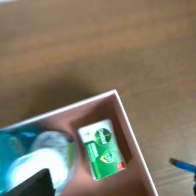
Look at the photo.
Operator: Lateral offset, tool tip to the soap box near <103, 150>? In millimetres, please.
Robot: Estimate: 36 mm to the left.
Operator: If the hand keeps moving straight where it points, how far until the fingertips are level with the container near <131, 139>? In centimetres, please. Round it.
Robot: That'd be 16 cm.
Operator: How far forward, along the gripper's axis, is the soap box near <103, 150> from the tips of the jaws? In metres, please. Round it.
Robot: About 0.19 m along the axis.
